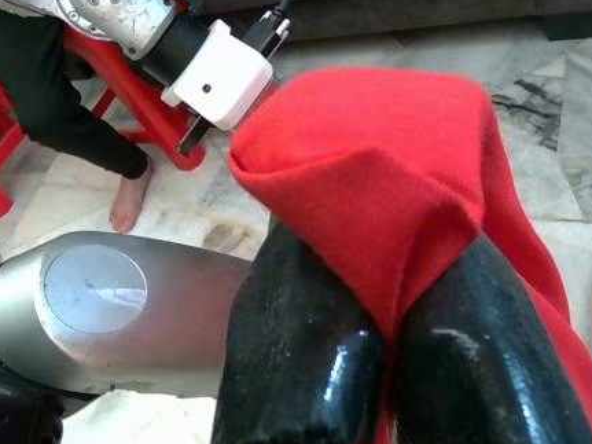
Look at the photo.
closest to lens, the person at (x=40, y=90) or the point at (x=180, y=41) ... the point at (x=180, y=41)
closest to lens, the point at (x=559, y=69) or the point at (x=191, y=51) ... the point at (x=191, y=51)
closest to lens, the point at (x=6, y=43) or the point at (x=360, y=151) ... the point at (x=360, y=151)
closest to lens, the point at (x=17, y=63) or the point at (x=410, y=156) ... the point at (x=410, y=156)
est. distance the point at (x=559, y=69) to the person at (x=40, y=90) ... 101 centimeters
